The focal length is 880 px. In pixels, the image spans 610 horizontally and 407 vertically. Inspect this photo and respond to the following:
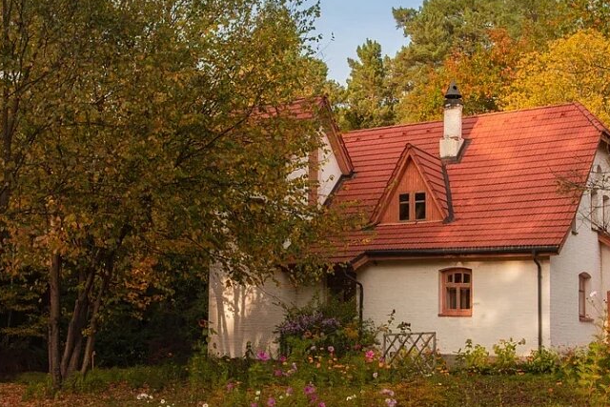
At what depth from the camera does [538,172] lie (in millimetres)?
23637

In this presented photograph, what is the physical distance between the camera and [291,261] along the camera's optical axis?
66.7 ft

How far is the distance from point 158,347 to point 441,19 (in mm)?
29188

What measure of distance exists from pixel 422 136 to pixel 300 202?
342 inches

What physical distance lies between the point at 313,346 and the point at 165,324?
42.6 feet

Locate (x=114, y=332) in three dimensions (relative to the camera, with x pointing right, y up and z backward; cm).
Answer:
(-623, -422, -2881)

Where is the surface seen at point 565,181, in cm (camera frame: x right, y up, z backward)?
(567, 47, -1919)

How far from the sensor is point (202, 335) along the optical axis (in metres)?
28.5

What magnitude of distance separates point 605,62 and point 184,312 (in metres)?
17.7

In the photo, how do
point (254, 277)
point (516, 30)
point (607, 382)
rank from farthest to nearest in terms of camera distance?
point (516, 30), point (254, 277), point (607, 382)

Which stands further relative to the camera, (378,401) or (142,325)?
(142,325)

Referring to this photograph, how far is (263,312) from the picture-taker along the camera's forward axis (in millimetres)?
25662

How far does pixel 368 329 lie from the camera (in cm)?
2311

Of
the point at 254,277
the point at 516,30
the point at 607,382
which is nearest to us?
the point at 607,382

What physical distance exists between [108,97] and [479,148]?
12.0m

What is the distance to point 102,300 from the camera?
21.5 meters

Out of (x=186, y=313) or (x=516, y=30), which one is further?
(x=516, y=30)

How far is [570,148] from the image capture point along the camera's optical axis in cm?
2390

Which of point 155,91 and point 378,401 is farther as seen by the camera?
point 155,91

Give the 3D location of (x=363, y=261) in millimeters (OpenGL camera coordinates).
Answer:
(1570, -1561, -23617)

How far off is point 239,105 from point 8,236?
5506 millimetres

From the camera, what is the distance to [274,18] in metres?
20.0

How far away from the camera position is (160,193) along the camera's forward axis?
17425 mm
